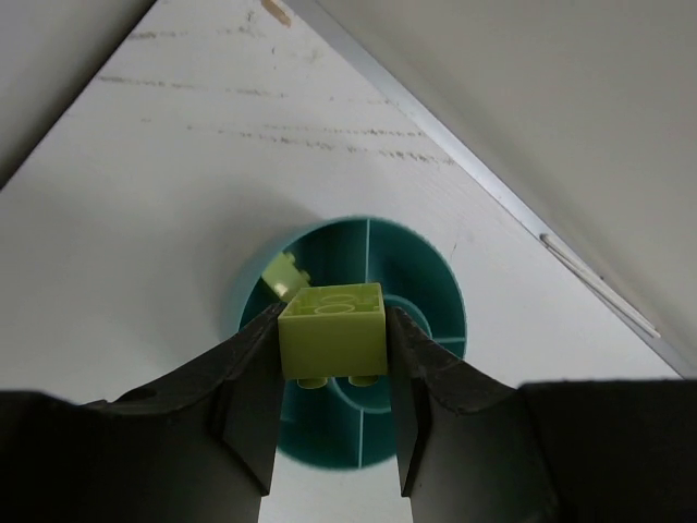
Report the depth value at point [228, 169]. (in centimetres) Round it.
Answer: 30
how far is point [272, 449] from point [228, 169] in real life
(in centimetres) Round it.
Answer: 23
What distance is point [80, 315] from the camera at in centimetres? Round it.
Answer: 27
What depth would a depth sensor at the camera report for point [51, 52] in centimetres? Round it.
Answer: 25
